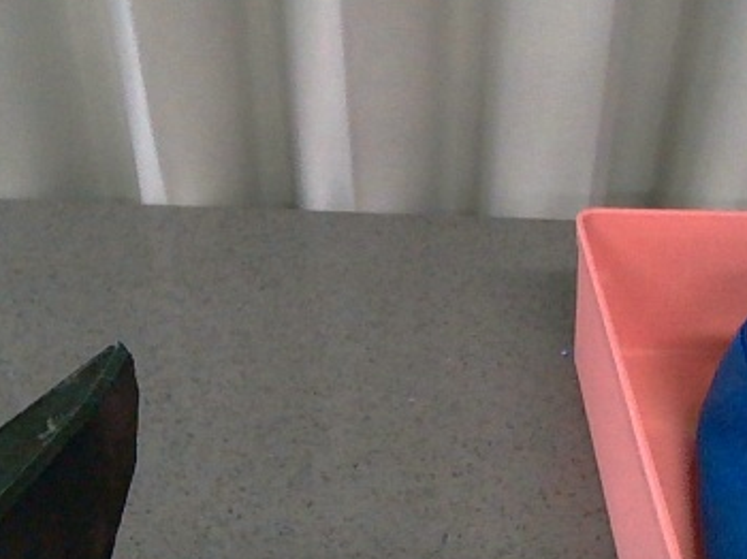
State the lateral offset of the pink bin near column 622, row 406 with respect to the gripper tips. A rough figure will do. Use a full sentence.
Centering the tool tip on the pink bin near column 622, row 406 calls for a sideways translation of 9 cm to the right.

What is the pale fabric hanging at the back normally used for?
Curtains like that are normally used to cover a window or screen off an area.

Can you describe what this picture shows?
A speckled grey surface in front of pale curtains, with a pink bin holding something blue on the right and a dark gripper finger poking in at the lower left.

